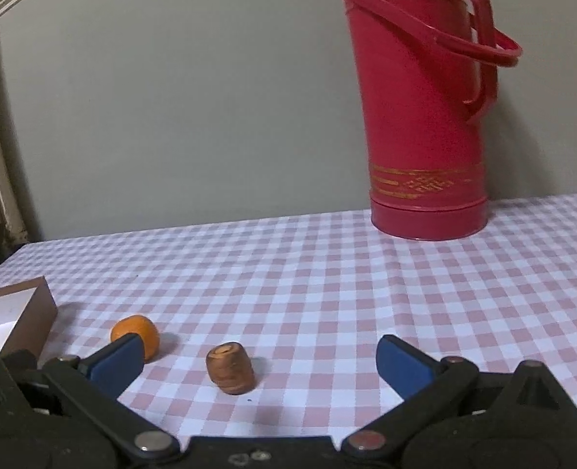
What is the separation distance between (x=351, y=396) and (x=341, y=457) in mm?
163

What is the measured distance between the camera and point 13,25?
49.6cm

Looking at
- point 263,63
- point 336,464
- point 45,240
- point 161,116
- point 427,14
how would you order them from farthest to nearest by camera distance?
point 45,240 > point 161,116 > point 263,63 > point 427,14 > point 336,464

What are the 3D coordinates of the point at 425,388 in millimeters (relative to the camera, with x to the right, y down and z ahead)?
(32, 35, 74)

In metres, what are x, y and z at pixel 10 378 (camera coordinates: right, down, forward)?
(-0.065, 0.034, 0.062)

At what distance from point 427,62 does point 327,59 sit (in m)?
0.19

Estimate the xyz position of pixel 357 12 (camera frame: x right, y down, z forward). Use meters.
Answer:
(0.078, -0.239, 0.334)

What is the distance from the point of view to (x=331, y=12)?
1.424 ft

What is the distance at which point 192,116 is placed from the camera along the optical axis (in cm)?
52.2

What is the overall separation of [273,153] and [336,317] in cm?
31.1

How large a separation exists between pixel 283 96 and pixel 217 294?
30.0 cm

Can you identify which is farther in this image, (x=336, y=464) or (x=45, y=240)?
(x=45, y=240)

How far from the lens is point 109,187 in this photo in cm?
59.3

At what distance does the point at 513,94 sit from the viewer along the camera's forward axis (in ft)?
1.39

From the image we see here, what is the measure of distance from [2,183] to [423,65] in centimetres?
79.1

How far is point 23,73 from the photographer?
0.54 meters

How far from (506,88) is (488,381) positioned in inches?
19.73

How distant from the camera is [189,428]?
0.621ft

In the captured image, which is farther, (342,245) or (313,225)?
(313,225)

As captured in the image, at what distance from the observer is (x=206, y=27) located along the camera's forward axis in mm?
468

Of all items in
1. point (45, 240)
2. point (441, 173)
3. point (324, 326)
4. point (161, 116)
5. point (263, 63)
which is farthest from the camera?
point (45, 240)

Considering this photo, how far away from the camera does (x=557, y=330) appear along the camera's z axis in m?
0.21

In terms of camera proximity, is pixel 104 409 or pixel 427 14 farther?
pixel 427 14
